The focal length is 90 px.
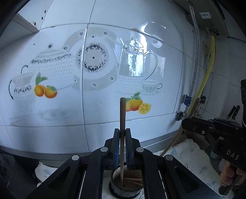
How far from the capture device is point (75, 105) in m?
0.20

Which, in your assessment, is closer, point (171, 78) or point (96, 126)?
point (96, 126)

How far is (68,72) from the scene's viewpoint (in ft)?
0.56

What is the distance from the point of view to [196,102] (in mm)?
109

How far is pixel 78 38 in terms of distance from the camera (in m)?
0.15

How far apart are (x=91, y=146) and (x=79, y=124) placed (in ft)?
0.29

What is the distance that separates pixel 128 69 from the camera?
219 millimetres

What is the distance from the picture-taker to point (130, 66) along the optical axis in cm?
21.7

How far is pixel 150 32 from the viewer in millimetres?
197

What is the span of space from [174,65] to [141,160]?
1.032ft

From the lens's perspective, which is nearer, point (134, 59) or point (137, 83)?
point (134, 59)

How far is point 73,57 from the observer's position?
160 mm

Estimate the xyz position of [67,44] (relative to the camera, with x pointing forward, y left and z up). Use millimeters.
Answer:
(143, 118, 131)

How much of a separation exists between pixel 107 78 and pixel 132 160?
18.2cm

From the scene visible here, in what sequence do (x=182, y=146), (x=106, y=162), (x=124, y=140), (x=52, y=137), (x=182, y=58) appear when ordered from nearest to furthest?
(x=106, y=162) → (x=124, y=140) → (x=52, y=137) → (x=182, y=58) → (x=182, y=146)

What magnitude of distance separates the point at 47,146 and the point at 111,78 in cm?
28.1

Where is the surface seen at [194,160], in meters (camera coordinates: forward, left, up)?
(0.325, -0.377, -0.287)
